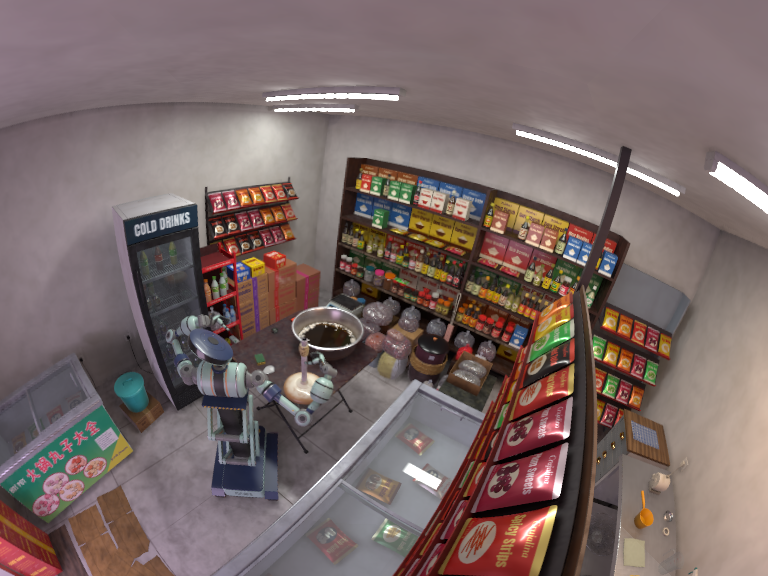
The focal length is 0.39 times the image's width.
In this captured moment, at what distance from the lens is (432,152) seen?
3161 mm

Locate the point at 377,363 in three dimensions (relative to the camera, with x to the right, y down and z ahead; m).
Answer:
(-0.074, 0.863, 3.369)

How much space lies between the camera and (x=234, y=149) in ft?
9.081

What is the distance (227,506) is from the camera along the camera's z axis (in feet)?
5.382

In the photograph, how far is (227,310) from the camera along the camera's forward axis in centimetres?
263.5

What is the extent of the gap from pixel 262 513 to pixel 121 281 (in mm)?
2463

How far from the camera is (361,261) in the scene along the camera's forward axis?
4.029 m

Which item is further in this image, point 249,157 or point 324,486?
point 249,157

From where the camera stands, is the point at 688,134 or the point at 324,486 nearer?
the point at 688,134

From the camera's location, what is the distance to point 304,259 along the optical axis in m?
4.521

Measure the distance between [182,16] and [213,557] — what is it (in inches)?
108.09

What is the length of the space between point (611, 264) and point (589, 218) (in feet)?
1.860

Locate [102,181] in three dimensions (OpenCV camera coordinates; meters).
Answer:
(-2.438, -0.923, 1.677)

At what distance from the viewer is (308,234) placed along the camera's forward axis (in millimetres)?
4382

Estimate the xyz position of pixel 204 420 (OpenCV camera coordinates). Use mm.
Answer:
(-1673, 1235, 2274)

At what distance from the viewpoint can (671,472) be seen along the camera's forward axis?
1283 millimetres

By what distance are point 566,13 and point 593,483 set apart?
83.2 centimetres

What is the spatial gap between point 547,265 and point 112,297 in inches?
172.87

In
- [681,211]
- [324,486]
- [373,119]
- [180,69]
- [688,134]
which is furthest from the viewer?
[373,119]

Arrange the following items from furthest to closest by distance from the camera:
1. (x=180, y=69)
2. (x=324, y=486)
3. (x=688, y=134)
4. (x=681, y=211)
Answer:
(x=681, y=211) > (x=324, y=486) > (x=180, y=69) > (x=688, y=134)

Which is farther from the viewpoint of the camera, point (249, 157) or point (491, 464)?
point (249, 157)

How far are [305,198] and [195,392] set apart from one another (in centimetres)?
288.9

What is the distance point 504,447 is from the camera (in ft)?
2.258
